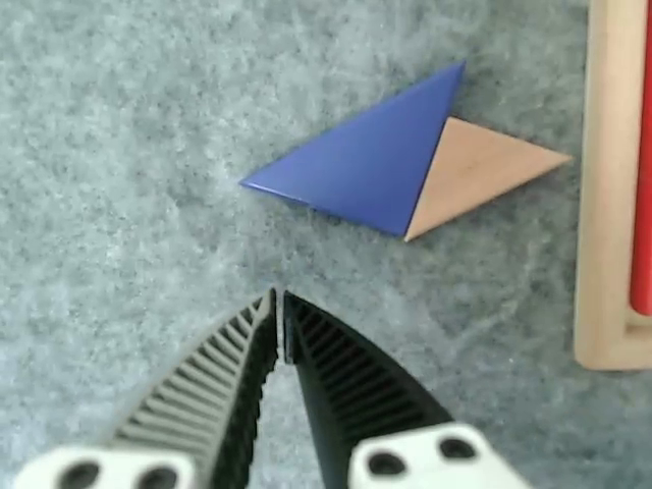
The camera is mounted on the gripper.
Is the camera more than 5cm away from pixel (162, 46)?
Yes
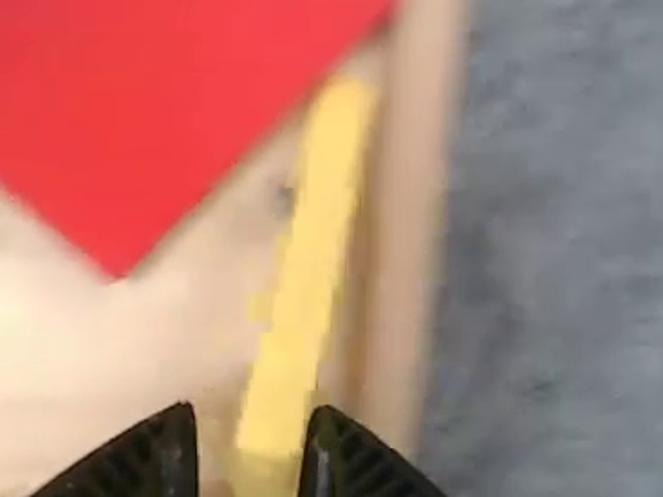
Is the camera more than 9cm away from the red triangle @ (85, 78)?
Yes
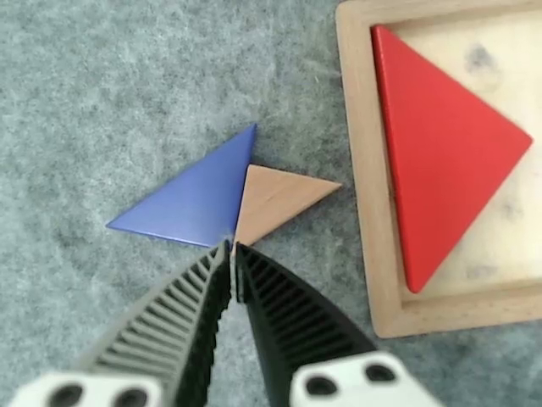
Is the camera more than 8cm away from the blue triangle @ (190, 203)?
Yes
